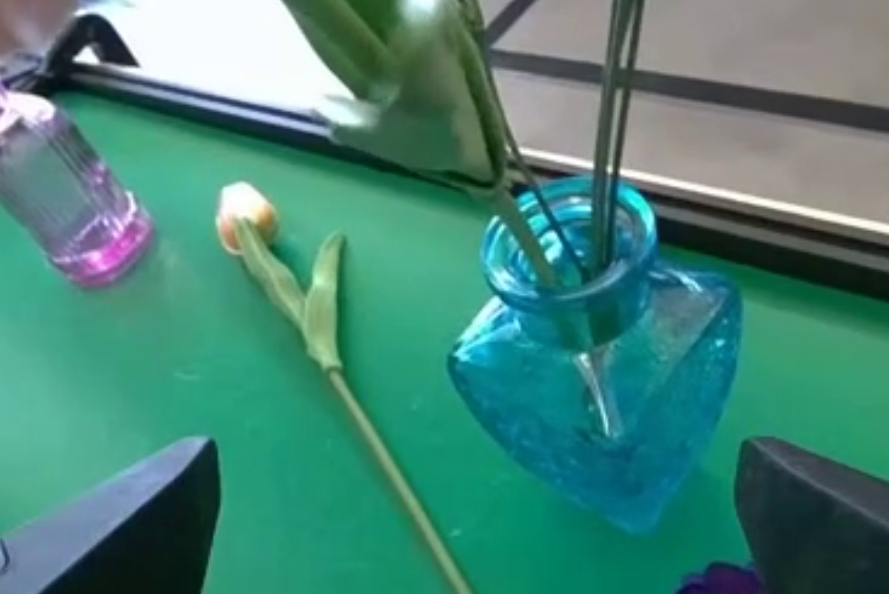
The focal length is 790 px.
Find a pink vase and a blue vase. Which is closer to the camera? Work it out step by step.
Pink vase: at (49, 178), depth ~ 42.9 cm
Blue vase: at (604, 377), depth ~ 21.0 cm
Compare the depths: 21.0 < 42.9
Closer: blue vase
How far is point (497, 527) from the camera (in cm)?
30.2
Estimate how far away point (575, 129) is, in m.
1.75
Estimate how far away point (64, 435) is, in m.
0.41
